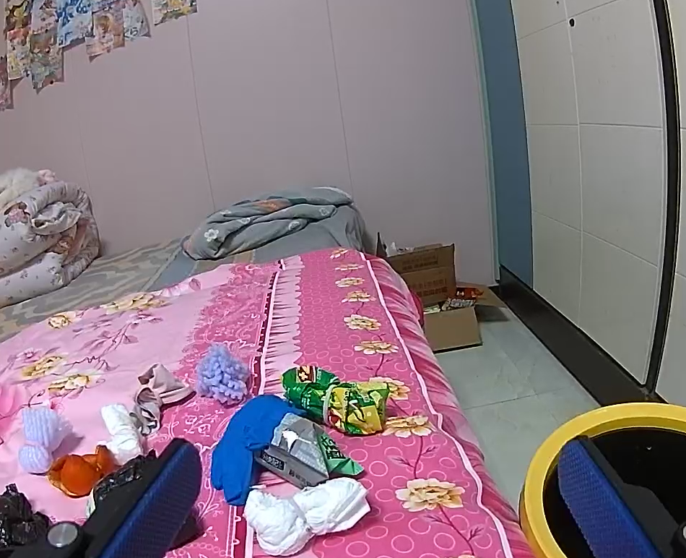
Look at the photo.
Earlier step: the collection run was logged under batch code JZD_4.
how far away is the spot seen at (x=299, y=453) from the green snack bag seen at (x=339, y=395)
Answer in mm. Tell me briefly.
~85 mm
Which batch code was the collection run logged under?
Batch code JZD_4
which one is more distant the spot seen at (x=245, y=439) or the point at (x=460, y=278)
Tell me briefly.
The point at (x=460, y=278), by depth.
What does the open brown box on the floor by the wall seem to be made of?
It seems to be made of cardboard.
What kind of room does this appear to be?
A bedroom
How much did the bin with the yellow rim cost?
I can't tell its price from a photo.
